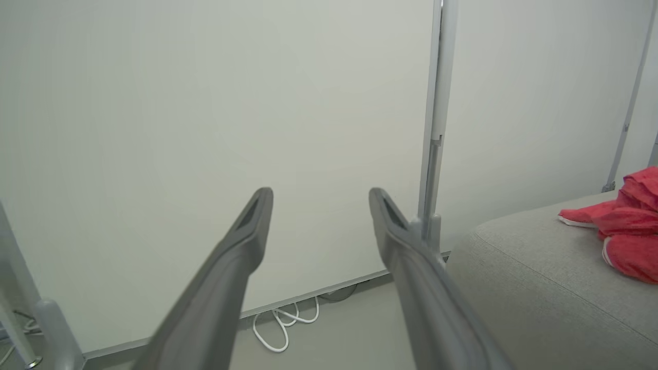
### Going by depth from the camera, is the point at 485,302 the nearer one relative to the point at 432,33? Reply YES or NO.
YES

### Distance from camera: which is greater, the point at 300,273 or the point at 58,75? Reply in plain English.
Farther: the point at 300,273

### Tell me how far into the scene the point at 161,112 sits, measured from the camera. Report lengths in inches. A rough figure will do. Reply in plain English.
Somewhere near 19 inches.

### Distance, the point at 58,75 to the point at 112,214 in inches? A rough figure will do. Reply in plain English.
Just about 11 inches.

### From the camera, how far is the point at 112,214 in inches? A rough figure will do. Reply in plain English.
Approximately 20 inches.

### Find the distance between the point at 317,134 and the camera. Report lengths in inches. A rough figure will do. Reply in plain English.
I'd say 24 inches.

